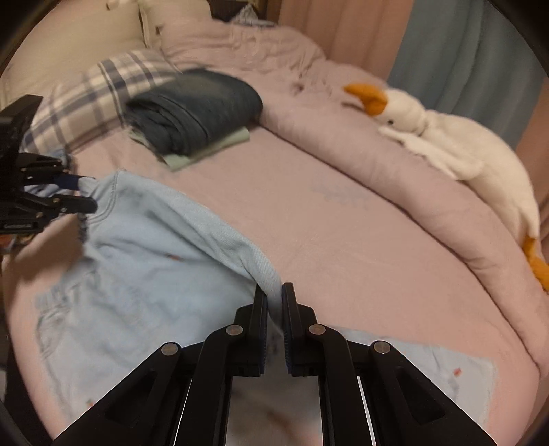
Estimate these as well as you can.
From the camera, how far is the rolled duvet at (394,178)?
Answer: 31.1cm.
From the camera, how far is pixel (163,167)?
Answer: 29.4cm.
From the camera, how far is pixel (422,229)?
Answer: 28.9cm.
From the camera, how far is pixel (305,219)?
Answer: 26.8cm.
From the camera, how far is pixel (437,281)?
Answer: 23.0cm.
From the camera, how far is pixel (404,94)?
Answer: 40.4cm.
